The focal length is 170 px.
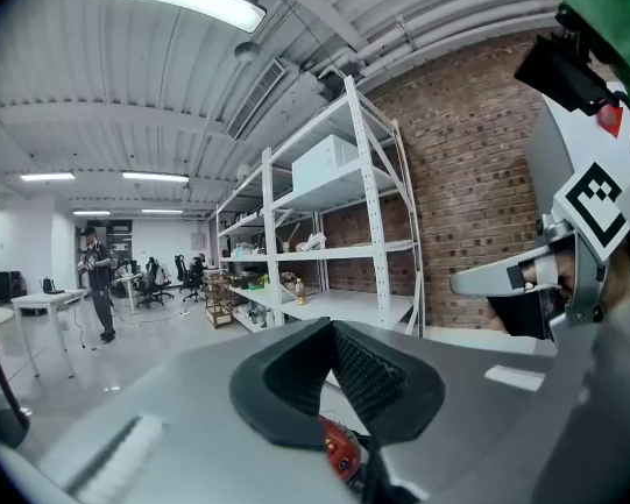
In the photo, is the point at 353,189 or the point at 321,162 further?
the point at 353,189

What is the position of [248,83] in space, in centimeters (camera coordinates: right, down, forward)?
(-76.6, -182.1, 137.2)

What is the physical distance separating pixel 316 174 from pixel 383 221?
2.285 feet

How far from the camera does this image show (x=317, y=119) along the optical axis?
36.31 inches

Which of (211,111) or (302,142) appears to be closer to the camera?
(302,142)

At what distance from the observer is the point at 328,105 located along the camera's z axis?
1410 mm

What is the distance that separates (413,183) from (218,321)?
9.780 feet

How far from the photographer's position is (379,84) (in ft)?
3.854

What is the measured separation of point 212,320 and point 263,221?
180.6 cm

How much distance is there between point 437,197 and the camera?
40.81 inches

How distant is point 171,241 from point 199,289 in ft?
7.541

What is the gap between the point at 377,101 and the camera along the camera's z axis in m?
1.229

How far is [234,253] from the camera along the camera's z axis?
7.804 feet

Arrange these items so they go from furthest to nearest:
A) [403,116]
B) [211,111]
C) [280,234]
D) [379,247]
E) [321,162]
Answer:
[280,234]
[211,111]
[403,116]
[321,162]
[379,247]

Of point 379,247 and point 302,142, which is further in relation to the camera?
point 302,142

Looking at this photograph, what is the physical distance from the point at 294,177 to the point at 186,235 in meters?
5.963

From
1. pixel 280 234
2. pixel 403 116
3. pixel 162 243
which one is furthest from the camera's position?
pixel 162 243

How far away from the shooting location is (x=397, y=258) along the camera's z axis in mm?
1323

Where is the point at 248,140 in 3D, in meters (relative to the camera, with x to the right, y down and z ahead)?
(-0.916, -1.482, 2.027)

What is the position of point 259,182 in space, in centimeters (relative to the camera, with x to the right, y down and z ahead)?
(-63.7, -77.5, 184.5)

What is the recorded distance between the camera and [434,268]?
1.103 metres

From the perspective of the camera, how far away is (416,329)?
115.3cm

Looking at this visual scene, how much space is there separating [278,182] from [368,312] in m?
1.616
